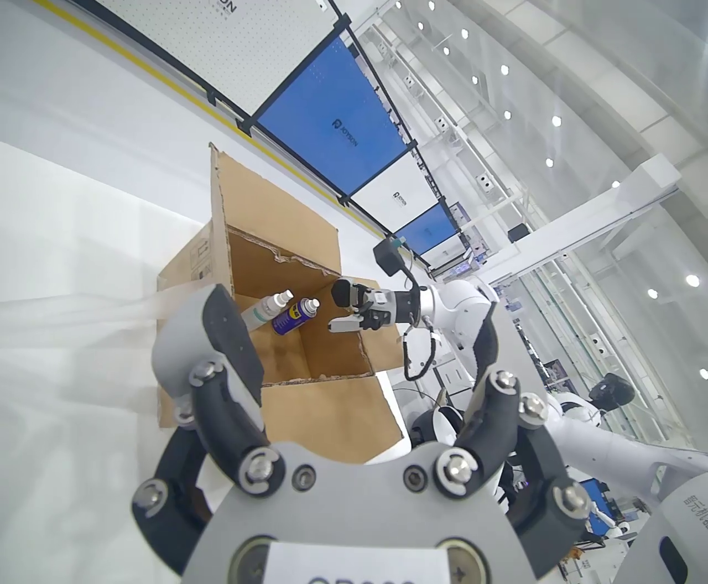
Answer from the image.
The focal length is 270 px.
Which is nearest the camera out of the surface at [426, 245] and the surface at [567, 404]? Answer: Pretty sure it's the surface at [567, 404].
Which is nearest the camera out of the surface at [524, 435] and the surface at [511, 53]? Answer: Pretty sure it's the surface at [524, 435].
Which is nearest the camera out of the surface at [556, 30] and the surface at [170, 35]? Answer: Pretty sure it's the surface at [170, 35].
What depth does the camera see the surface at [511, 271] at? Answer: The camera is 5.16 meters from the surface at [511, 271].
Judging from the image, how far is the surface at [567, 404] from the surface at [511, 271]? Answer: Roughly 4.15 meters.
